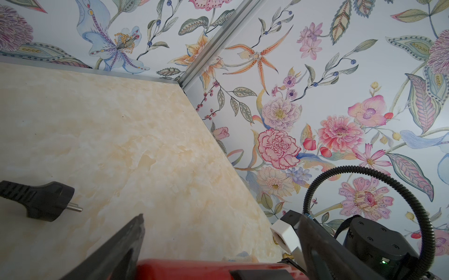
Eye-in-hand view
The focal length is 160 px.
end effector advance needed to reach the plug at x=45, y=199 ... 64 mm
lateral correction for the plug at x=45, y=199 ... left: 196 mm
